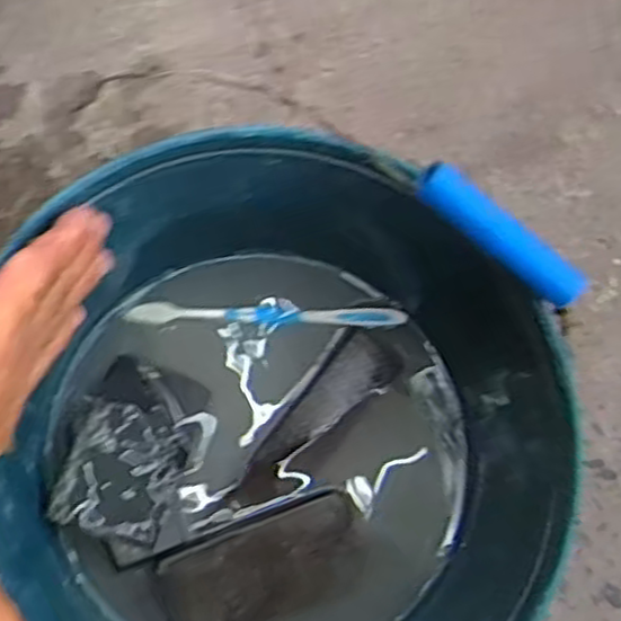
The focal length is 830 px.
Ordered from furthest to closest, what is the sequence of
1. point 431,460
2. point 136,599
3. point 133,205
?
point 431,460, point 136,599, point 133,205

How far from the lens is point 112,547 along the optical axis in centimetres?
50.3

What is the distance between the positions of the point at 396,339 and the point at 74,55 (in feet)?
1.440

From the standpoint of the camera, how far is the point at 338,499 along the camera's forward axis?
531 mm

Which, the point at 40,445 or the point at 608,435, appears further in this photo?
the point at 608,435

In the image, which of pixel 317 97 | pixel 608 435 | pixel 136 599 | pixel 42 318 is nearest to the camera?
pixel 42 318

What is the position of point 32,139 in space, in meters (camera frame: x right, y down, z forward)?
(-0.256, -0.157, 0.757)

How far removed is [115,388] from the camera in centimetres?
53.4

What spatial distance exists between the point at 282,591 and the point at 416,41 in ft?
1.734

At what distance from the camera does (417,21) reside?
808 millimetres

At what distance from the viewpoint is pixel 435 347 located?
1.800 ft

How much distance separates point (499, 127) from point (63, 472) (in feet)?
1.810

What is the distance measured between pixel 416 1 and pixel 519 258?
1.651 ft

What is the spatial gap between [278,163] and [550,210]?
1.330 feet

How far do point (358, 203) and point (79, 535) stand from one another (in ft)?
0.866

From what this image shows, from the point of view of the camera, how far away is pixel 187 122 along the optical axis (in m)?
0.774

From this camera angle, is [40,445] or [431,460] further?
[431,460]

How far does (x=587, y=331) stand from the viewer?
0.751 m

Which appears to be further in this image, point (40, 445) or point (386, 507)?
point (386, 507)

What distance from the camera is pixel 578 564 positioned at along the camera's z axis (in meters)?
0.712

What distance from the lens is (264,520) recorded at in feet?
1.729

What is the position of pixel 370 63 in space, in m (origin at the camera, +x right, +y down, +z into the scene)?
(0.058, -0.241, 0.814)

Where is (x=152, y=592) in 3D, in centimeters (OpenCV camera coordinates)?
(-9.9, 17.6, 51.5)
